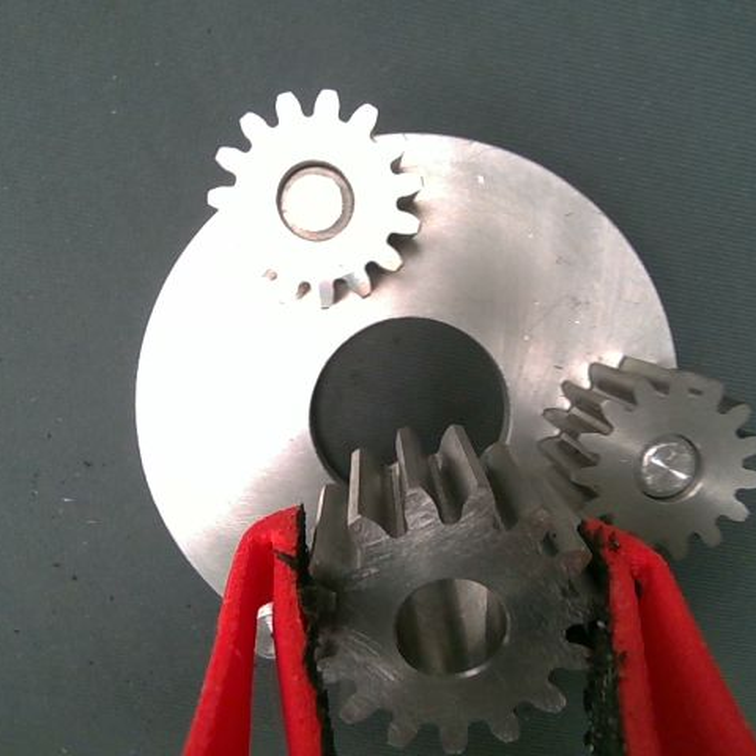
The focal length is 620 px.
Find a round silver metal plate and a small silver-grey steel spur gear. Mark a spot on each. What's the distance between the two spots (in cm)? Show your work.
Round silver metal plate: at (515, 260), depth ~ 15.4 cm
Small silver-grey steel spur gear: at (446, 566), depth ~ 8.0 cm
Offset across the image ~ 6.0 cm
Depth offset = 15.4 - 8.0 = 7.4 cm
Total distance = sqrt(offset across the image**2 + depth offset**2) = sqrt(6.0**2 + 7.4**2) = 9.5 cm
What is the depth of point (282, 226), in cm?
12.4
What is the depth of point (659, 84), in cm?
15.6
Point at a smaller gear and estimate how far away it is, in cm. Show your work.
Pixel: (315, 192)
Opposite edges: (253, 114), (383, 268)
Size in pixels = sqrt((383 - 253)**2 + (268 - 114)**2) = 202 px
Physical size ~ 4.0 cm
Depth = focal length * physical size / size in pixels = 620 * 4.0 / 202 = 12.3 cm
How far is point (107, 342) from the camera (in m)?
0.160
